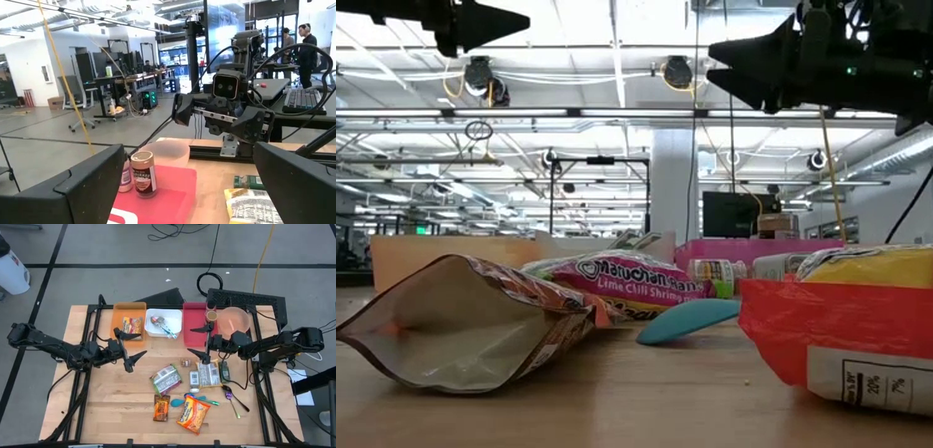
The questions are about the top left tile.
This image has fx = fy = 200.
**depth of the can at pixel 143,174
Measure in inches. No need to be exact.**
20 inches

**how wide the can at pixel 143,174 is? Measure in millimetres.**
56 millimetres

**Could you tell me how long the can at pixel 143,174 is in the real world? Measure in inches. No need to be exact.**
5 inches

